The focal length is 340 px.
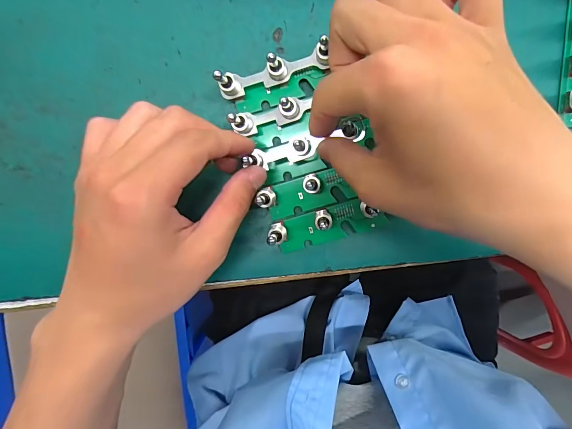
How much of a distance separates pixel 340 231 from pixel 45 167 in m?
0.21

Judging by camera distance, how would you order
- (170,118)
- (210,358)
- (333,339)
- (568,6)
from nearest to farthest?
(170,118) < (568,6) < (333,339) < (210,358)

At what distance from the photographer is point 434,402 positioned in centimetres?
23.5

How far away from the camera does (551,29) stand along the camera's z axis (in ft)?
0.77

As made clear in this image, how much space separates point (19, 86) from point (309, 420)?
29.5 cm

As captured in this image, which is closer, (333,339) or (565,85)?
(565,85)

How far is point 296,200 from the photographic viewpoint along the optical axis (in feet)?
0.80

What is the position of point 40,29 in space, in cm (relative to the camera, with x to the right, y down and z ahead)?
(-16.6, -12.6, 25.1)

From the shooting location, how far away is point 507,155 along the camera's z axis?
119mm

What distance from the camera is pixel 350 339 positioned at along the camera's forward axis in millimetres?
361

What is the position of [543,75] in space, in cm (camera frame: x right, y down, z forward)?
(19.2, -10.4, 23.9)

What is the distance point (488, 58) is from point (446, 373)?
219 mm

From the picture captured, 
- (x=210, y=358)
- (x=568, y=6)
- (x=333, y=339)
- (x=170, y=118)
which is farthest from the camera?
(x=210, y=358)

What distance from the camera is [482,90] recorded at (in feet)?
0.41

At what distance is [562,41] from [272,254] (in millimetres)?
263

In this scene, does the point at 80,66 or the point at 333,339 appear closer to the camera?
the point at 80,66

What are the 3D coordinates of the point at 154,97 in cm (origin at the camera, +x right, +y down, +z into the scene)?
(-8.9, -8.1, 24.5)

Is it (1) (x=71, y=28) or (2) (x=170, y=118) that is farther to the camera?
(1) (x=71, y=28)

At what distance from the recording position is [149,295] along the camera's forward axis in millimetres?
180

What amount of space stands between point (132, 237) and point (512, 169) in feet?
0.53

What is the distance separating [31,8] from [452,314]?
46.9 centimetres

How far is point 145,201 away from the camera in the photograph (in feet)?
0.54

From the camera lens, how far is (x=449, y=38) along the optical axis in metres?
0.13
